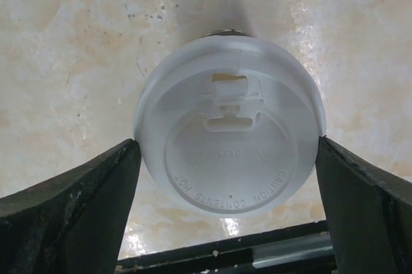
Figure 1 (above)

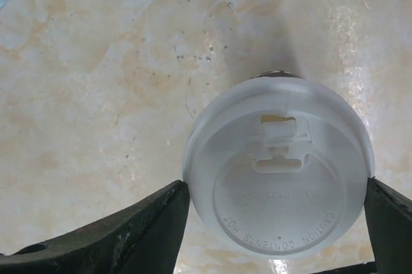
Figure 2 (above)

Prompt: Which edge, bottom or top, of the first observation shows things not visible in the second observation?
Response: Bottom.

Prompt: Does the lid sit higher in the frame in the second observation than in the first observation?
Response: No.

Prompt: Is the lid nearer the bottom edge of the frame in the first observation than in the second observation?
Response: No.

